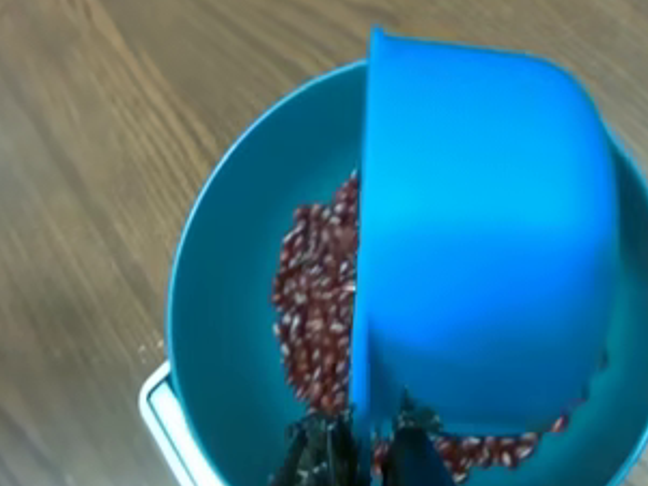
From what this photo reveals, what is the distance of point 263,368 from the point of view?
0.280m

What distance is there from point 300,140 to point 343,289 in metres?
0.061

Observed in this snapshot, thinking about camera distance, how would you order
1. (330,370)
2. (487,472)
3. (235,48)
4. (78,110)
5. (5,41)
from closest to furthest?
(487,472)
(330,370)
(235,48)
(78,110)
(5,41)

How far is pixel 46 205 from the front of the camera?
41.3cm

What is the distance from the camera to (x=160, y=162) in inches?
15.43

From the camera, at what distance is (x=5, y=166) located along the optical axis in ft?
1.414

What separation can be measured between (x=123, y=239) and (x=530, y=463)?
9.53 inches

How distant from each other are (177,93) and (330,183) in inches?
5.99

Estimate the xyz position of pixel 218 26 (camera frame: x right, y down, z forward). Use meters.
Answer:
(-0.060, -0.125, 0.401)

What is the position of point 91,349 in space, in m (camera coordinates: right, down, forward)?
(-0.120, 0.055, 0.380)

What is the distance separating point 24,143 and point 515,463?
1.096ft

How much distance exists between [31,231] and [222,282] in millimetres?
191

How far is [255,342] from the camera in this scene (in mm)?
282

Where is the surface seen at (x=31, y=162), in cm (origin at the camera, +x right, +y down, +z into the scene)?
(-17.2, -4.8, 42.4)

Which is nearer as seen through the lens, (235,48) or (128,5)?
(235,48)

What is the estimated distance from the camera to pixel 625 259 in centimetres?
22.0

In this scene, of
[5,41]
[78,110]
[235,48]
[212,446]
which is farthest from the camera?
[5,41]

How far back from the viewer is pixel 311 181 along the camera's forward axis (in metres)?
0.285

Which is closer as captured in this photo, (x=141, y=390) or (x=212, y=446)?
(x=212, y=446)

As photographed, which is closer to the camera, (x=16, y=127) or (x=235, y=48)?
(x=235, y=48)

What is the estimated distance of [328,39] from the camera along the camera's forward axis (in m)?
0.373

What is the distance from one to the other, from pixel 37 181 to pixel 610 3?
331mm

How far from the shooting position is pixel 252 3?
396mm
